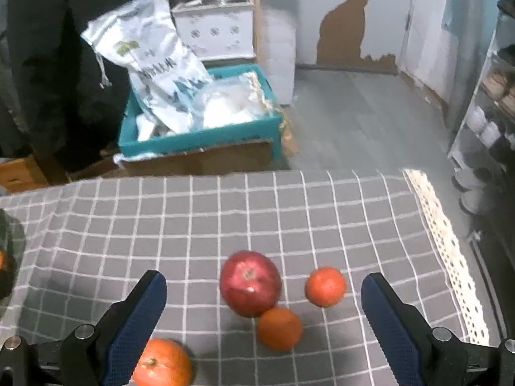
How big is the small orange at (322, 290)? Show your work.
True size: about 4.5 cm
Edges: (314, 304), (337, 269)
Size in the image = sqrt((337 - 314)^2 + (304 - 269)^2) = 42 px
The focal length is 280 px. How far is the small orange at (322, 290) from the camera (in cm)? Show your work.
Depth = focal length * true size / size in the image = 280 * 4.5 / 42 = 30.0 cm
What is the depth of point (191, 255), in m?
0.348
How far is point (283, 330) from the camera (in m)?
0.254
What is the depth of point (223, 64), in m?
0.729
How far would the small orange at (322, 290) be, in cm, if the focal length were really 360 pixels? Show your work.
Depth = focal length * true size / size in the image = 360 * 4.5 / 42 = 38.6 cm
